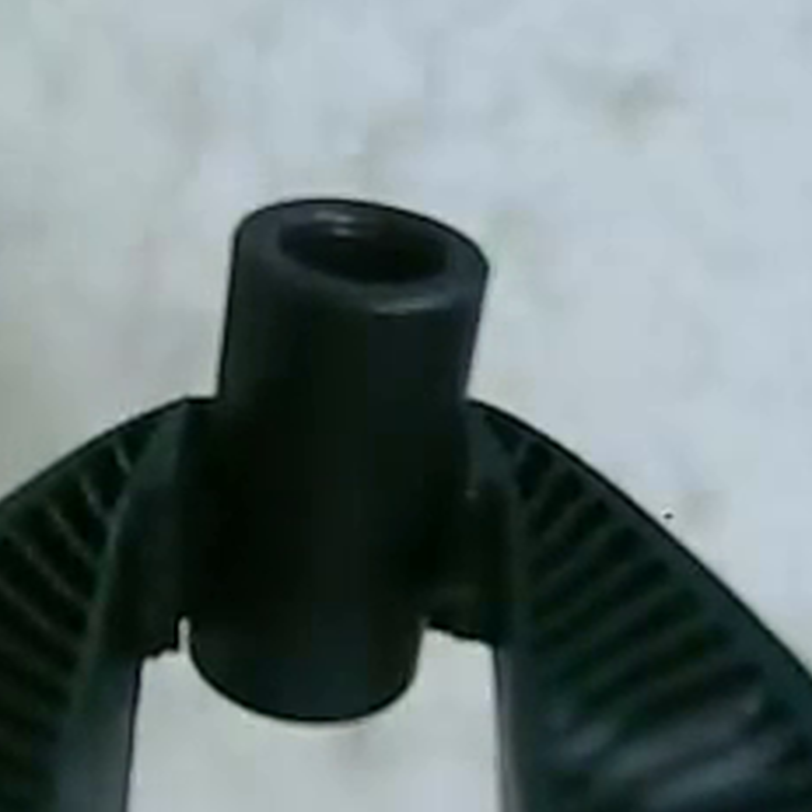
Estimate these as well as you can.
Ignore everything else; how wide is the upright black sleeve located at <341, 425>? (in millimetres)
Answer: 21 millimetres
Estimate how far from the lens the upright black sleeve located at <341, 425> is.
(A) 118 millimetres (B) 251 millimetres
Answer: A
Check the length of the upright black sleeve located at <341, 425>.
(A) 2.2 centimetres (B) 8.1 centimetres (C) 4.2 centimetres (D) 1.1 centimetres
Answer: C
